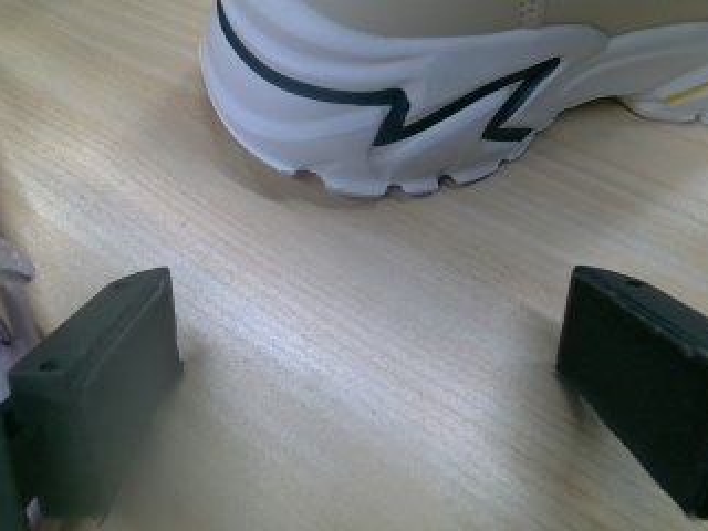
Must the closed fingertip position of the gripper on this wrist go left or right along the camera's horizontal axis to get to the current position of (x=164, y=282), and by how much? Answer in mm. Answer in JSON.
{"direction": "left", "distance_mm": 36}

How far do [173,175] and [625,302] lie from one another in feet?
0.34

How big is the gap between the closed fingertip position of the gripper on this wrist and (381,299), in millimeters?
5

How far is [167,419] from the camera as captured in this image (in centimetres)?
9.7

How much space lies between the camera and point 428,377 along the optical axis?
0.10 meters

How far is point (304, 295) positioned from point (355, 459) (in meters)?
0.04

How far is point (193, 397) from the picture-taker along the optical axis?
9.9 cm

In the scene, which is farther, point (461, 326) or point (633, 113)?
point (633, 113)

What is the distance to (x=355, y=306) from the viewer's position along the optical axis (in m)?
0.11

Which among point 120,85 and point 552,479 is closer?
point 552,479

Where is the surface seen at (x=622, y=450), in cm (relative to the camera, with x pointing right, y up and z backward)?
(5.3, -3.6, -9.8)

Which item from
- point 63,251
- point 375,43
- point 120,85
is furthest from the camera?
point 120,85

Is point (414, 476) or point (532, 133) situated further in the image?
point (532, 133)

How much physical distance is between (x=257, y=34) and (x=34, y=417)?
8.0 cm

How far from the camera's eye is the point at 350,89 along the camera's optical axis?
0.321 ft

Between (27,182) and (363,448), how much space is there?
109mm

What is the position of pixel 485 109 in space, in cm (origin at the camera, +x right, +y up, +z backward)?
(2.9, 3.5, -10.9)

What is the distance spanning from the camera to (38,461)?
5.9 centimetres

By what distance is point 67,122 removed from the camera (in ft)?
0.43

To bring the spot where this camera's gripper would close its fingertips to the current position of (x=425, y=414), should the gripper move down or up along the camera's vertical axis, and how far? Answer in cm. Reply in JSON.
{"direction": "down", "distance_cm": 2.4}

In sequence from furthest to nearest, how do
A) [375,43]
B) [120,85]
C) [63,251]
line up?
[120,85], [63,251], [375,43]

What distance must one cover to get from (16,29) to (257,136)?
0.346ft

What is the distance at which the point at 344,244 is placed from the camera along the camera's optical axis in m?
0.12

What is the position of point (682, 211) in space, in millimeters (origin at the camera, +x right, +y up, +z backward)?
(81, 13, -124)

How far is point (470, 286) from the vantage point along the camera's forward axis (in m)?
0.11

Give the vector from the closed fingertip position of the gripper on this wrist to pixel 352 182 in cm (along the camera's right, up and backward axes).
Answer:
(-0.2, 2.6, -0.4)

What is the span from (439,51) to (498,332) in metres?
0.06
